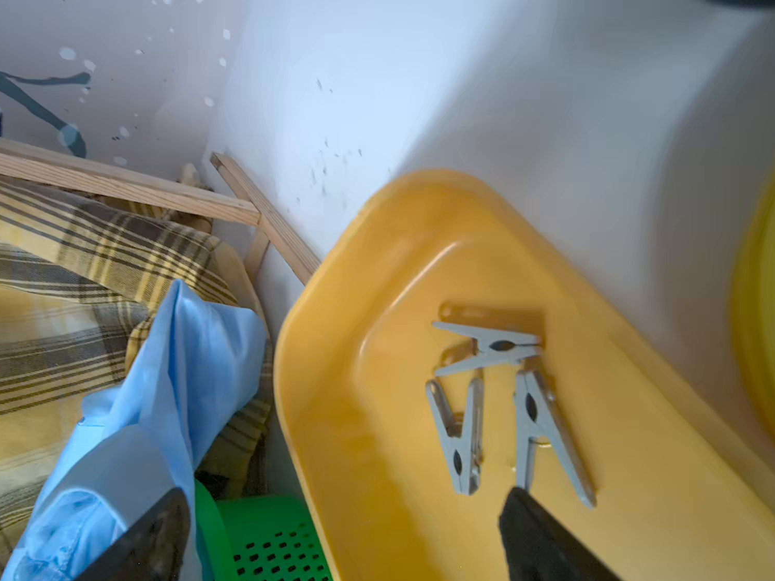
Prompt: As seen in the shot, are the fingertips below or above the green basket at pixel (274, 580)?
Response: Above.

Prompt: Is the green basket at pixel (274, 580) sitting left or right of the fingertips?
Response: Left.

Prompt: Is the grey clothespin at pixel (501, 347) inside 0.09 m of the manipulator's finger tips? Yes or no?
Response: No.

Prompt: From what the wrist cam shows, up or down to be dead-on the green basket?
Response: Down.

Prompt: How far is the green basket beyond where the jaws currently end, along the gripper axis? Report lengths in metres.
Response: Approx. 0.056 m.

